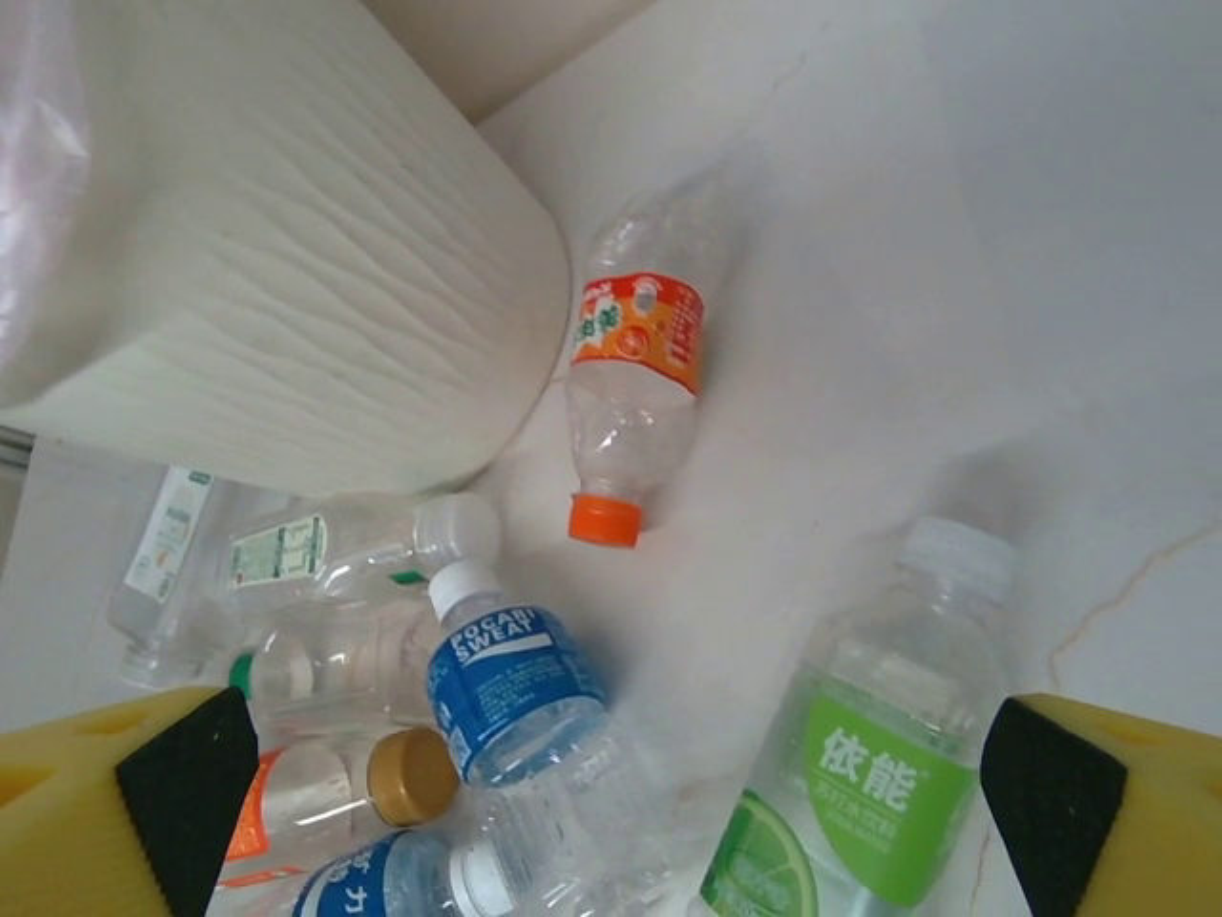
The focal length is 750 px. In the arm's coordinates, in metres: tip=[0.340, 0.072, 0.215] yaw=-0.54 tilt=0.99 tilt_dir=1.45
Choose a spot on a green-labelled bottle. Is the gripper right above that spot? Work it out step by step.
Green-labelled bottle: pixel (879, 765)
Spot straight below the gripper: (890, 757)
Error right in the image ≈ -0.004 m
Error up in the image ≈ -0.001 m
Image right, in the arm's axes = (cos(yaw), sin(yaw)) = (cos(-0.54), sin(-0.54)) = (0.858, -0.514)
Image up, in the arm's axes = (-sin(yaw), cos(yaw)) = (0.514, 0.858)
Move = error right × image right + error up × image up = -0.004 × (0.858, -0.514) + (-0.001) × (0.514, 0.858) = (-0.004, 0.001) m
Goal = tip + move = (0.340, 0.072) + (-0.004, 0.001) = (0.336, 0.073) m
Length of the move = √((-0.004)² + 0.001²) = 0.004 m
Lined up (within 0.02 m)? 0.004 < 0.02, so yes
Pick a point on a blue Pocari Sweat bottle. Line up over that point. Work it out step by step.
Blue Pocari Sweat bottle: pixel (512, 694)
Spot straight below the gripper: (890, 757)
Error right in the image ≈ -0.133 m
Error up in the image ≈ 0.024 m
Image right, in the arm's axes = (cos(yaw), sin(yaw)) = (cos(-0.54), sin(-0.54)) = (0.858, -0.514)
Image up, in the arm's axes = (-sin(yaw), cos(yaw)) = (0.514, 0.858)
Move = error right × image right + error up × image up = -0.133 × (0.858, -0.514) + 0.024 × (0.514, 0.858) = (-0.102, 0.089) m
Goal = tip + move = (0.340, 0.072) + (-0.102, 0.089) = (0.238, 0.161) m
Length of the move = √((-0.102)² + 0.089²) = 0.135 m
Lined up before the move (within 0.02 m)? 0.135 ≥ 0.02, so no
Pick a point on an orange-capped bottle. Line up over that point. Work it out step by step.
Orange-capped bottle: pixel (631, 363)
Spot straight below the gripper: (890, 757)
Error right in the image ≈ -0.082 m
Error up in the image ≈ 0.150 m
Image right, in the arm's axes = (cos(yaw), sin(yaw)) = (cos(-0.54), sin(-0.54)) = (0.858, -0.514)
Image up, in the arm's axes = (-sin(yaw), cos(yaw)) = (0.514, 0.858)
Move = error right × image right + error up × image up = -0.082 × (0.858, -0.514) + 0.150 × (0.514, 0.858) = (0.007, 0.171) m
Goal = tip + move = (0.340, 0.072) + (0.007, 0.171) = (0.347, 0.243) m
Length of the move = √(0.007² + 0.171²) = 0.171 m
Lined up before the move (within 0.02 m)? 0.171 ≥ 0.02, so no
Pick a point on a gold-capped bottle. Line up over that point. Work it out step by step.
Gold-capped bottle: pixel (363, 784)
Spot straight below the gripper: (890, 757)
Error right in the image ≈ -0.232 m
Error up in the image ≈ -0.008 m
Image right, in the arm's axes = (cos(yaw), sin(yaw)) = (cos(-0.54), sin(-0.54)) = (0.858, -0.514)
Image up, in the arm's axes = (-sin(yaw), cos(yaw)) = (0.514, 0.858)
Move = error right × image right + error up × image up = -0.232 × (0.858, -0.514) + (-0.008) × (0.514, 0.858) = (-0.203, 0.112) m
Goal = tip + move = (0.340, 0.072) + (-0.203, 0.112) = (0.137, 0.184) m
Length of the move = √((-0.203)² + 0.112²) = 0.232 m
Lined up before the move (within 0.02 m)? 0.232 ≥ 0.02, so no
